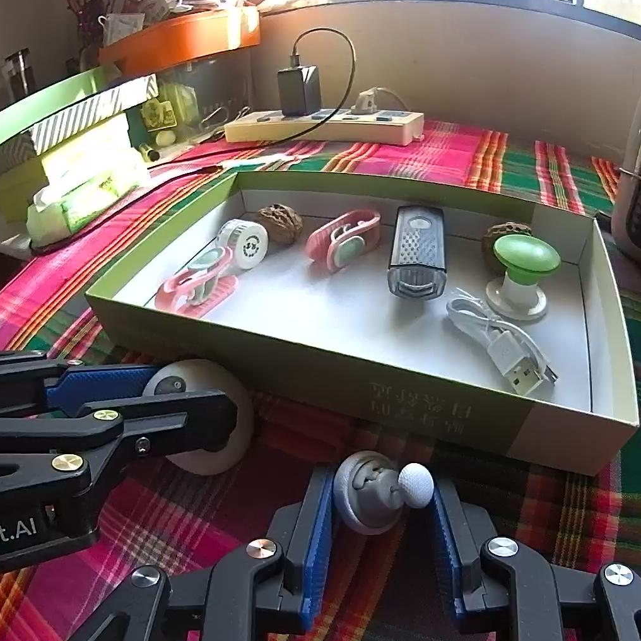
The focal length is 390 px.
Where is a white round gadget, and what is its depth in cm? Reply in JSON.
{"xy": [373, 493], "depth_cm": 10.5}
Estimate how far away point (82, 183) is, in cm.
27.7
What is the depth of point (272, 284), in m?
0.201
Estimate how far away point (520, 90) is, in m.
0.411
